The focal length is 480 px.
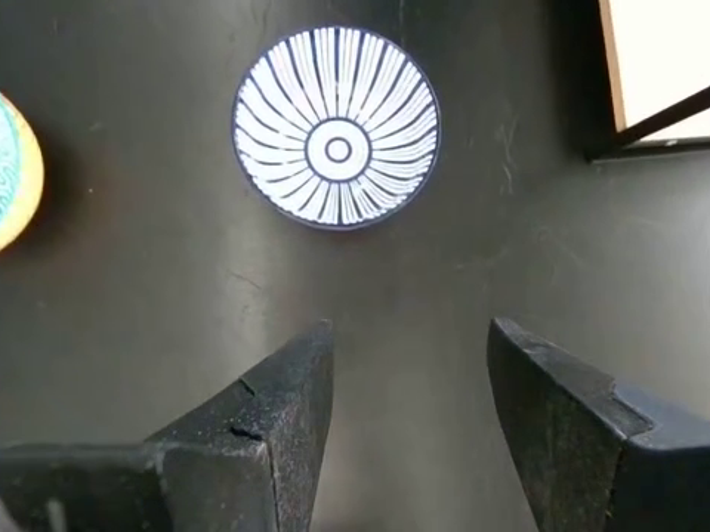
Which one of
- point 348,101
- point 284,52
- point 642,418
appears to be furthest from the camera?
point 348,101

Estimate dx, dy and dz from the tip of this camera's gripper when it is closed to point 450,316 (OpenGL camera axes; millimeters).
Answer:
(51, -17, -222)

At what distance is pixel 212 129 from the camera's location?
1.071 ft

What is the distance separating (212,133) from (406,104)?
5.15 inches

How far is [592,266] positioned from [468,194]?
0.345ft

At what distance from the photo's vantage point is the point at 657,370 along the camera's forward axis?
1.112ft

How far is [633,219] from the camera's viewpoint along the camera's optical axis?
0.344 metres

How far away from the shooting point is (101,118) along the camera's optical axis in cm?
32.2

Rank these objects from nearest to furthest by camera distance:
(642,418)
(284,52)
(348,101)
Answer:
(642,418) → (284,52) → (348,101)

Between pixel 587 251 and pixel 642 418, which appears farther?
pixel 587 251

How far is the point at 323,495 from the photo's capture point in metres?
0.319

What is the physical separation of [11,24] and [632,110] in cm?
40.9

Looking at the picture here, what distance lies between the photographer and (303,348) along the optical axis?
9.0 centimetres

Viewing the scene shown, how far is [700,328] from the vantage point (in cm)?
34.3

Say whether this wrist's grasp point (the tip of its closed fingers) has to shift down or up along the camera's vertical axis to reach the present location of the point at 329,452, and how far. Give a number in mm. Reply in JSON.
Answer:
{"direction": "down", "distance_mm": 106}

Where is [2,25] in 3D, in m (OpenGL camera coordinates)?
(-0.231, 0.157, -0.321)

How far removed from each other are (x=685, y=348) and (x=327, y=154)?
29.5 centimetres

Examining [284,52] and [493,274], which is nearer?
[284,52]

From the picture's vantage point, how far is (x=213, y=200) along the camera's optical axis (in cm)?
32.4

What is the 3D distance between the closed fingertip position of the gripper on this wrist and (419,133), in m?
0.214

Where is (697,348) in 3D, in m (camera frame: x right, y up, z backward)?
(0.253, -0.061, -0.342)

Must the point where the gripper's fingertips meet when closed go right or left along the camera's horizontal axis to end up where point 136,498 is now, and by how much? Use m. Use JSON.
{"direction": "left", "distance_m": 0.031}

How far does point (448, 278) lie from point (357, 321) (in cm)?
7.0

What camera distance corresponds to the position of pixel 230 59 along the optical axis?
33.0 centimetres

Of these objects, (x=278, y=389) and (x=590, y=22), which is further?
(x=590, y=22)

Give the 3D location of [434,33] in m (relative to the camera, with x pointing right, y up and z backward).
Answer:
(0.057, 0.167, -0.341)

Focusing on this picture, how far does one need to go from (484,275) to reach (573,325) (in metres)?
0.075
